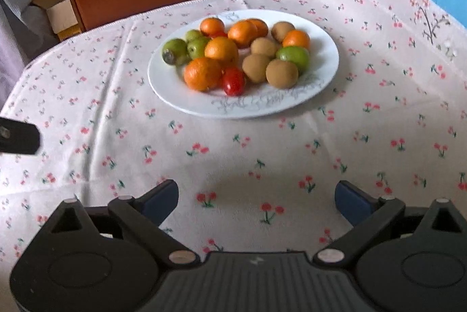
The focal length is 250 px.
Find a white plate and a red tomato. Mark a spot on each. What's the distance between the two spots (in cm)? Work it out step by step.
White plate: pixel (262, 99), depth ~ 21.1 cm
Red tomato: pixel (234, 81), depth ~ 21.6 cm
Difference across the image ~ 2.9 cm
Depth difference = 21.6 - 21.1 = 0.5 cm
Distance = sqrt(difference across the image**2 + depth difference**2) = sqrt(2.9**2 + 0.5**2) = 2.9 cm
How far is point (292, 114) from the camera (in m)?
0.212
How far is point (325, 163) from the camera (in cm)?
17.6
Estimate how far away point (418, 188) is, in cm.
15.2
